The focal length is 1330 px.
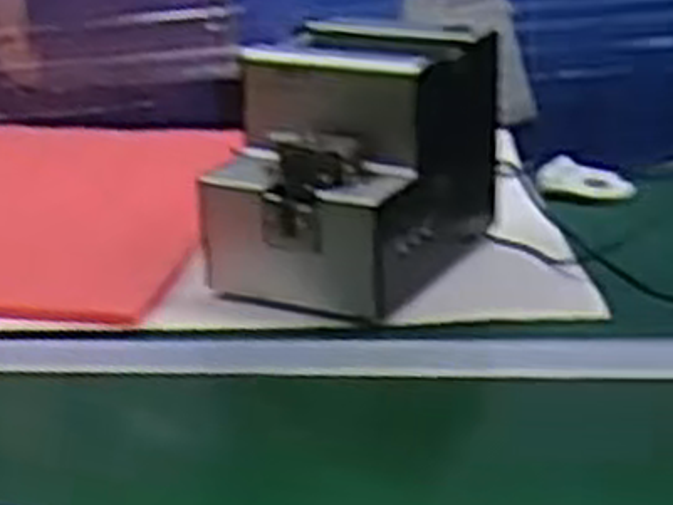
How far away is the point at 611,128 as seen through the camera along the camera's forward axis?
1175 millimetres

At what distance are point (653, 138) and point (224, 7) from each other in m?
0.394

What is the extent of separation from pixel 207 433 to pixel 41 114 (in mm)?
324

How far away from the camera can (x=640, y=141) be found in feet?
3.875

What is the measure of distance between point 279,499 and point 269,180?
459 mm

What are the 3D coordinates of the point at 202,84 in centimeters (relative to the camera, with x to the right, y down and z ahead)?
(-11.9, -14.8, 118.6)

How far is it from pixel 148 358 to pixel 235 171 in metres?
0.128

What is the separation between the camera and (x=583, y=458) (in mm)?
1231

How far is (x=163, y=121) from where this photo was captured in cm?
120.3

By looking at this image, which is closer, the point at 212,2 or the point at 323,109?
the point at 323,109

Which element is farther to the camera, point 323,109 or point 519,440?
point 519,440

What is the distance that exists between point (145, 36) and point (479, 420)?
0.452 metres

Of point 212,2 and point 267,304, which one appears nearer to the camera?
point 267,304

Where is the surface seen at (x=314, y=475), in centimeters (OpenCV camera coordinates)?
(-1.9, 19.9, 117.8)

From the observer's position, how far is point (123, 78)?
3.918 feet

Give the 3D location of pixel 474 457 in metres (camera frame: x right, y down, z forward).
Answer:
(0.124, 0.185, 1.192)

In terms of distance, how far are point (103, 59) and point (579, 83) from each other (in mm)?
421

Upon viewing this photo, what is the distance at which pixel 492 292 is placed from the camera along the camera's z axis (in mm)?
885

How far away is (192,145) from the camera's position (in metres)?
1.152

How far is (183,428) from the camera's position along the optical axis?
1.190 m

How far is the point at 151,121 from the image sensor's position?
120.2cm
